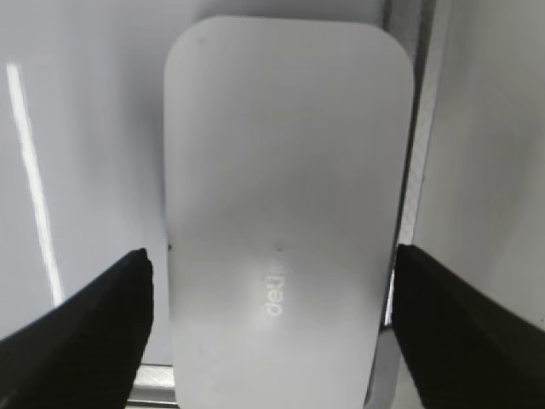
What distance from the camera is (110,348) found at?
92 mm

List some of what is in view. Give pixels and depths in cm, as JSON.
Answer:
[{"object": "eraser", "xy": [285, 196], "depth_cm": 11.2}]

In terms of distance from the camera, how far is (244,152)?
0.355ft

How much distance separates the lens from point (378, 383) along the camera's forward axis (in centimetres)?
16.9

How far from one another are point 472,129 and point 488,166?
0.015 metres

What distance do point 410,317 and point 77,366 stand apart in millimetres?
76

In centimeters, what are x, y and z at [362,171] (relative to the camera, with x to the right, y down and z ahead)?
(2.3, -0.5, 10.9)

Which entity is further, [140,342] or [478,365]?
[140,342]

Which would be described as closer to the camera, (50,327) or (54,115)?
(50,327)

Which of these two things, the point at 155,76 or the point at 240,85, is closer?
the point at 240,85

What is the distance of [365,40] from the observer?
0.323 ft

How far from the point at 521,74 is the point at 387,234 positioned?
70mm

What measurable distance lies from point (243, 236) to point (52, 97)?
0.083 m

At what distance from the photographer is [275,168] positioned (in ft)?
0.358

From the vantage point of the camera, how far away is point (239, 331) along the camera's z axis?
0.127 meters

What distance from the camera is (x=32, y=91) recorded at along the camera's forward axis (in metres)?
0.141

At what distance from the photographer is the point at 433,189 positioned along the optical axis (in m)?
0.149

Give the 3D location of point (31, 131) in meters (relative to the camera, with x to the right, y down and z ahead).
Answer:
(-0.084, -0.020, 0.146)
